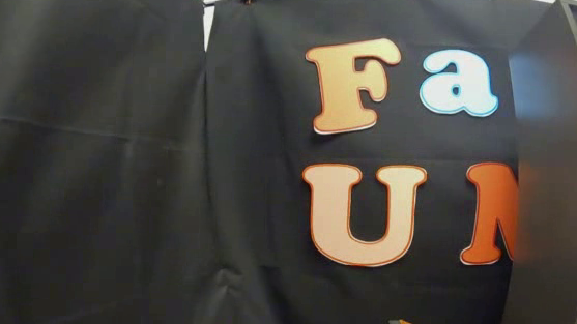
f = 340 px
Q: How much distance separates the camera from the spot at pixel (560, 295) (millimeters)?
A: 384 mm
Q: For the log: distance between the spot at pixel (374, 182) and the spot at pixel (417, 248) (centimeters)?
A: 24.4 cm
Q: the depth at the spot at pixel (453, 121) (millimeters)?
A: 856 mm
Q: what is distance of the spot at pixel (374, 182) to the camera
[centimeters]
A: 89.2 cm
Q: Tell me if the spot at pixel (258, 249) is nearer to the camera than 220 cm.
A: yes
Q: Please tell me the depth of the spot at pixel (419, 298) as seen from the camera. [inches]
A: 31.7 in
